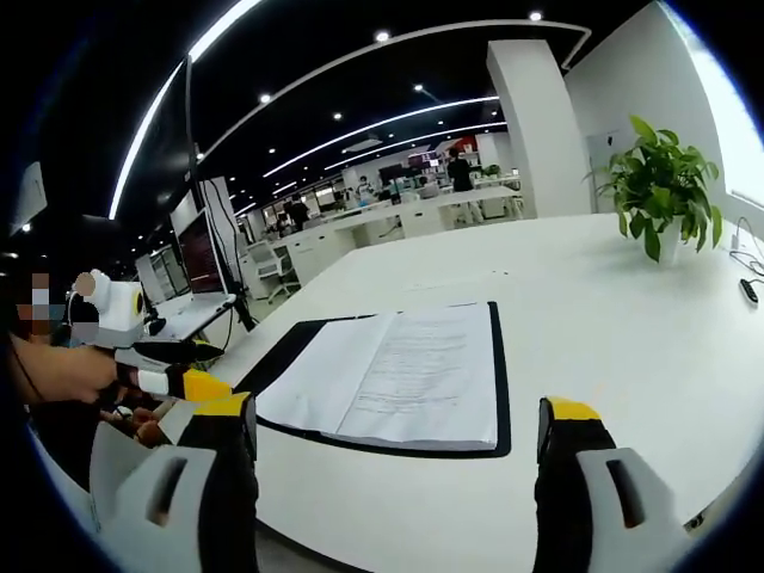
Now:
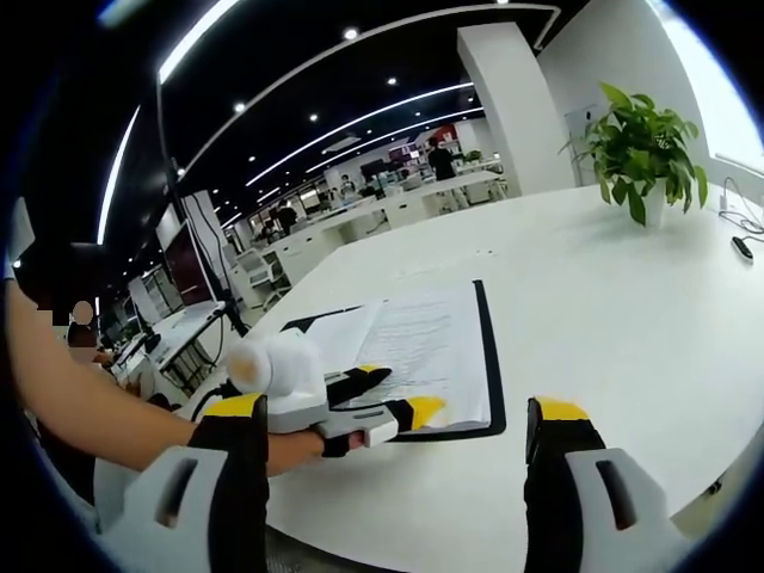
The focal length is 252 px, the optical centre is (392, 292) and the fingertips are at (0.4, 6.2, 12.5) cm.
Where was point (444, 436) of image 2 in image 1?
[450, 454]
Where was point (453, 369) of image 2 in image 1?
[463, 388]
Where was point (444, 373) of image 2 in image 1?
[455, 391]
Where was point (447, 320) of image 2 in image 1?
[460, 339]
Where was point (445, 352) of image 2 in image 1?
[457, 371]
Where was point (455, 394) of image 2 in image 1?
[464, 413]
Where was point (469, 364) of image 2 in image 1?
[479, 385]
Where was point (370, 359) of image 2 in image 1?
[382, 370]
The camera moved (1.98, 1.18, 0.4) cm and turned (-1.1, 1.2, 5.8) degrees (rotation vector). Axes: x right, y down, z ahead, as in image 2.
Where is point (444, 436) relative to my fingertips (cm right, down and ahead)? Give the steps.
Same point in image 1: (450, 454)
Lens distortion: too large to triangulate
Depth ≈ 21.8 cm
Right of the camera ≈ 5.2 cm
Down from the camera ≈ 14.3 cm
From the fingertips = (right, down, depth) − fingertips = (5.2, 14.3, 21.8) − (0.4, 6.2, 12.5) = (4.8, 8.1, 9.3) cm
If I closed now, would that point be between the fingertips? no
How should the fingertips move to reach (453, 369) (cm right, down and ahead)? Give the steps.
Same point in image 1: (463, 388)
Lens distortion: too large to triangulate
Depth ≈ 28.1 cm
Right of the camera ≈ 7.1 cm
Down from the camera ≈ 9.0 cm
From the fingertips = (right, down, depth) − fingertips = (7.1, 9.0, 28.1) − (0.4, 6.2, 12.5) = (6.7, 2.8, 15.6) cm
If I closed now, would that point be between the fingertips? no
